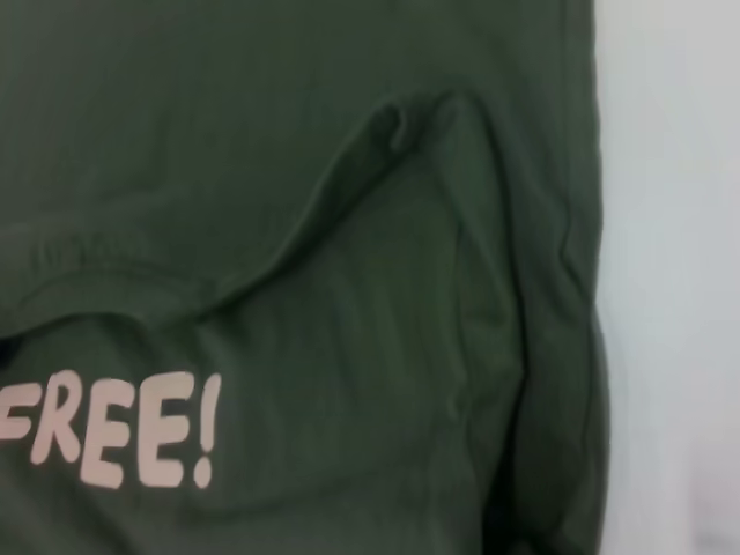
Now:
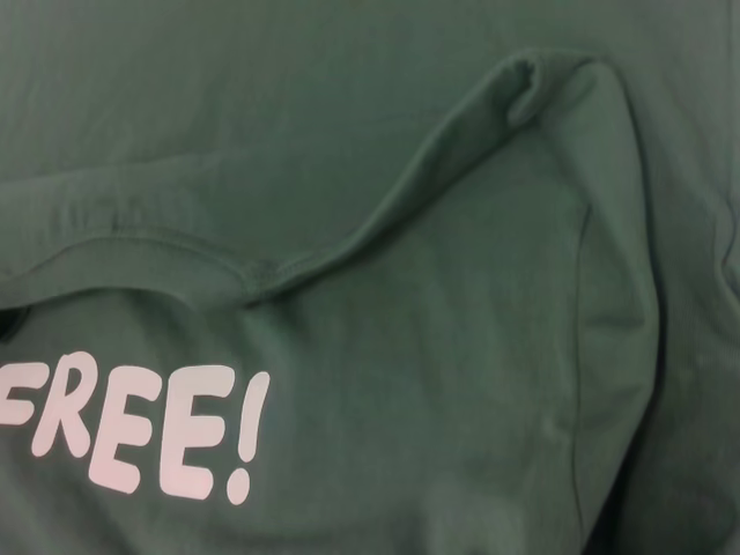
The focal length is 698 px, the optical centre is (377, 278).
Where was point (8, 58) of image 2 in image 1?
out of view
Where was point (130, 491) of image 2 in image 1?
[116, 487]
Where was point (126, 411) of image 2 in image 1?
[107, 418]
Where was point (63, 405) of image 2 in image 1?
[55, 418]
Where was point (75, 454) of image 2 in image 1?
[68, 460]
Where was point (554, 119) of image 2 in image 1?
[431, 143]
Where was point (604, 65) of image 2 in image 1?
[462, 97]
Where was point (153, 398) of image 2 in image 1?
[128, 405]
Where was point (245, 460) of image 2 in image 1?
[207, 450]
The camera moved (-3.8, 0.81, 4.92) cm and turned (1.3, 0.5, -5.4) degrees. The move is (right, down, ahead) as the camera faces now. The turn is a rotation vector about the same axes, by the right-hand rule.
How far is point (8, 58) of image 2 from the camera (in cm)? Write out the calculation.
Match in image 1: out of view, so can't triangulate
Depth by eye ≈ 44.3 cm
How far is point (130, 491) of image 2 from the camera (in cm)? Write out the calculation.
Match in image 1: (116, 487)
Lens distortion: small
With the camera's turn undone = (116, 487) rotated by (-1.3, -0.5, 5.4) degrees = (88, 479)
Disparity in x = 88 − 130 = -42 px
Pixels from centre = 88 − 377 = -289 px
Depth = (focal length × move right − pixels from centre × move ahead) ÷ disparity = (698 × (-3.8) − (-289) × 4.92) ÷ (-42) = (-2652.4 − (-1421.88)) ÷ (-42) = -1230.52 ÷ (-42) = 29.3 cm
